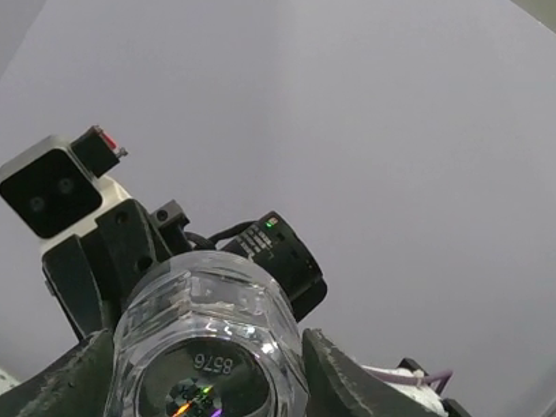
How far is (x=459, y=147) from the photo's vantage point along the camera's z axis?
813 mm

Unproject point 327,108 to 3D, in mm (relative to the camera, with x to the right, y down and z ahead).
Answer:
(74, -150, 824)

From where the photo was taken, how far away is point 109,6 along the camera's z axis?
0.84 m

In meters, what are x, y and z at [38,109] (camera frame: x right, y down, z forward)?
(-0.395, -0.163, 0.861)

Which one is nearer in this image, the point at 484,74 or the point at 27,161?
the point at 27,161

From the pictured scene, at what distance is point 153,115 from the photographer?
846mm

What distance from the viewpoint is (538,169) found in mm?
807

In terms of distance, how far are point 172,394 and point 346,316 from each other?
2.430 ft

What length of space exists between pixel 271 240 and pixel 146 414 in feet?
0.71

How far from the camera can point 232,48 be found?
0.83m

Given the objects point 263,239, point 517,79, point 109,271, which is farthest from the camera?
point 517,79

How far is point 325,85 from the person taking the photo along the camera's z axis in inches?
32.37

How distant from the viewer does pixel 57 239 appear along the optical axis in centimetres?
27.7

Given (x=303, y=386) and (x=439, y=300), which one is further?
(x=439, y=300)

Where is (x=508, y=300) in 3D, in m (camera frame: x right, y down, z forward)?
(0.350, 0.141, 0.824)

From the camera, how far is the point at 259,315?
0.14 metres

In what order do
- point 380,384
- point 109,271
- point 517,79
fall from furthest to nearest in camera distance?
1. point 517,79
2. point 109,271
3. point 380,384

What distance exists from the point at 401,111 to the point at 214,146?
28.7cm

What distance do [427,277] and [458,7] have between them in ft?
1.30

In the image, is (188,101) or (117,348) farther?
(188,101)

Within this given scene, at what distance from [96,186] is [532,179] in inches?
27.87

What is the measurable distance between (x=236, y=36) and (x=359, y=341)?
511mm

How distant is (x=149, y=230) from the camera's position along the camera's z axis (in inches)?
9.88
